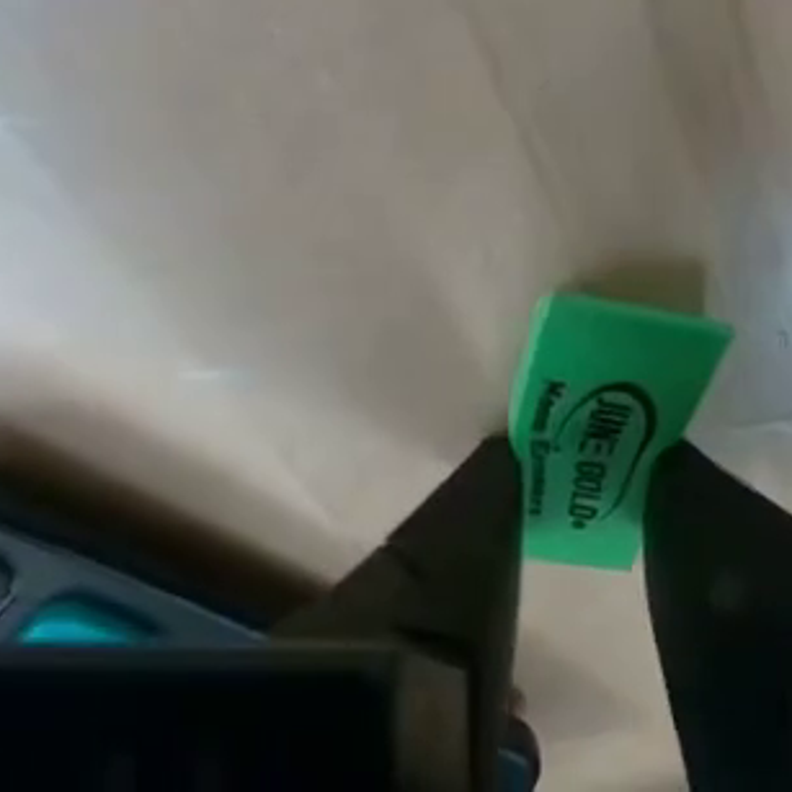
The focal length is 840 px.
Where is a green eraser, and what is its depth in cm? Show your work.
Pixel: (599, 416)
Edges: (508, 410), (662, 452)
Size in the image = sqrt((662 - 508)**2 + (452 - 410)**2) = 160 px
True size ~ 1.9 cm
Distance = focal length * true size / size in the image = 840 * 1.9 / 160 = 10.0 cm
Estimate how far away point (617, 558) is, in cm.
10.7
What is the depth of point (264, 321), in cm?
8.4
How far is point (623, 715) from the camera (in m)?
0.13
